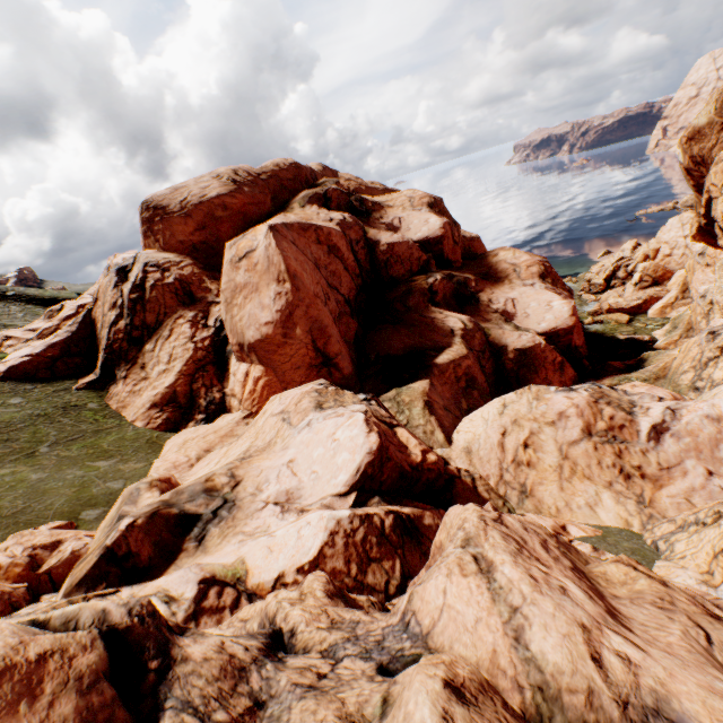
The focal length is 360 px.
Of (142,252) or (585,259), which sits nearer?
(142,252)

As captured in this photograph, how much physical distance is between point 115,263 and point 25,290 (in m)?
44.6

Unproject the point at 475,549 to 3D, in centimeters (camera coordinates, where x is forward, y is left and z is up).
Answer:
(392, -123, -204)

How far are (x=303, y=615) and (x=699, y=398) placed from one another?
99.9 ft

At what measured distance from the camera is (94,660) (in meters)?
2.25

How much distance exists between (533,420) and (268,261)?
18.5 metres

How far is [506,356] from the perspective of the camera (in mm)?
30016

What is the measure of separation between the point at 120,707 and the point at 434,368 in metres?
22.2

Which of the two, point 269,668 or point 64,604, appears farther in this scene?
point 64,604

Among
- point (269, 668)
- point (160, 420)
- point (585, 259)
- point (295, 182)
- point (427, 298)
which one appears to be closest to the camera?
point (269, 668)

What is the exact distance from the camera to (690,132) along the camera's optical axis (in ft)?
116

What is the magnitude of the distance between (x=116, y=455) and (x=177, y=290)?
14.2m

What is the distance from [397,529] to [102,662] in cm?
905

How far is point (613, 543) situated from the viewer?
38.4 ft

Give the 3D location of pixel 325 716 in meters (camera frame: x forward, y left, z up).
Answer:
(2.35, 0.23, -2.31)

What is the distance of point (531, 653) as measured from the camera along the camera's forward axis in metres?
2.76

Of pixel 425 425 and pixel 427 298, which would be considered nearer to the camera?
pixel 425 425

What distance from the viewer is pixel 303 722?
233 cm

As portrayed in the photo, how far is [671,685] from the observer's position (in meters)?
2.51

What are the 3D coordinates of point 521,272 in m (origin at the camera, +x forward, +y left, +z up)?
(38.19, -16.89, 9.37)

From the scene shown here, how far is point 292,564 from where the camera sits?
9.47 m

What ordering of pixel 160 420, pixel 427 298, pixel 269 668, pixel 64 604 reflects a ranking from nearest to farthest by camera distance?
pixel 269 668 → pixel 64 604 → pixel 160 420 → pixel 427 298

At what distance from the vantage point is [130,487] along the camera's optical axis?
15.5 metres
